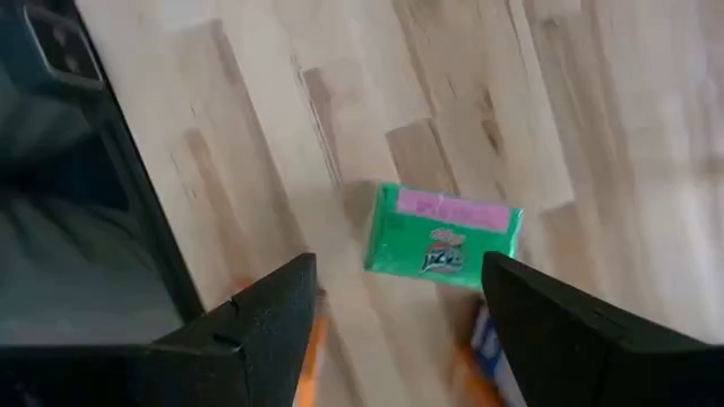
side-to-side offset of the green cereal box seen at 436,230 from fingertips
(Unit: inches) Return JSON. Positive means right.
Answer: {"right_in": 0.8}
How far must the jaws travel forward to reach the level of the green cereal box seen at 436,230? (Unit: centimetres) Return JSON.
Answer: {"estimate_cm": 6.2}
